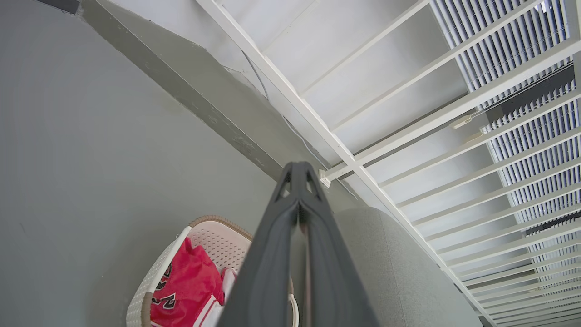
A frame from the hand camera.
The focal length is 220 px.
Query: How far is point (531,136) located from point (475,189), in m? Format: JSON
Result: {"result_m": 0.341}
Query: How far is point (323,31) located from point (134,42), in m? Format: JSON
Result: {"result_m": 0.653}
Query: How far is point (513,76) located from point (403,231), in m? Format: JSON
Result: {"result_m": 0.624}
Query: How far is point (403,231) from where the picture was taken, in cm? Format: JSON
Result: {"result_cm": 67.9}
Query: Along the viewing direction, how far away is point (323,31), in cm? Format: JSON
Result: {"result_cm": 86.9}
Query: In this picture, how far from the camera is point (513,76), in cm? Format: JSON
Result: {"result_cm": 68.6}
